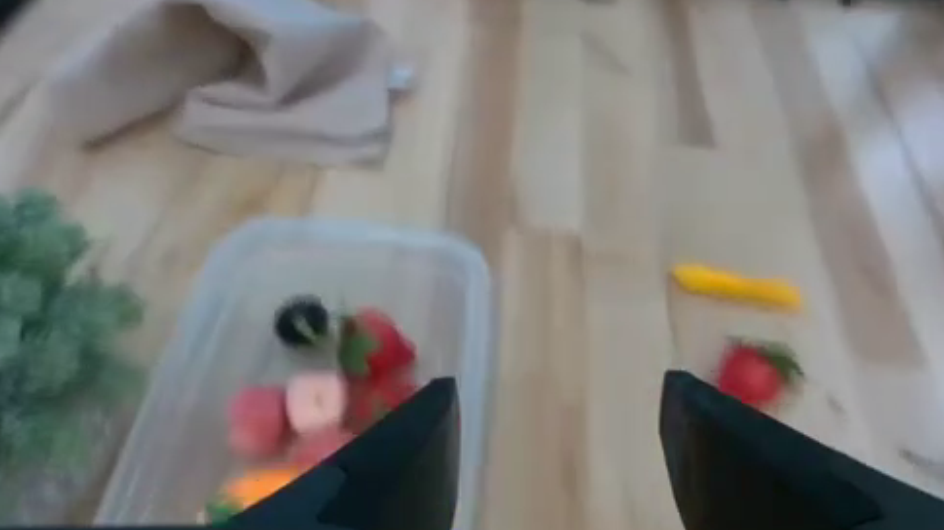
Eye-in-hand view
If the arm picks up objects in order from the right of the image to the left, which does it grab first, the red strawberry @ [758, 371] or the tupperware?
the red strawberry
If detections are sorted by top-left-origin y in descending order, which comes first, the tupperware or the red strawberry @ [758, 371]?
the red strawberry
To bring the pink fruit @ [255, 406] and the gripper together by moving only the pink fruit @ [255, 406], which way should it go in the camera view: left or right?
right
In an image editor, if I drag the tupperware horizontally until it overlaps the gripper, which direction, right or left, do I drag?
right
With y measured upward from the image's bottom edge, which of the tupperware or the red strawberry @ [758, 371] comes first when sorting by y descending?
the tupperware
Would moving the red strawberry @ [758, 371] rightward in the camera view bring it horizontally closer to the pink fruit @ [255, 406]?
no
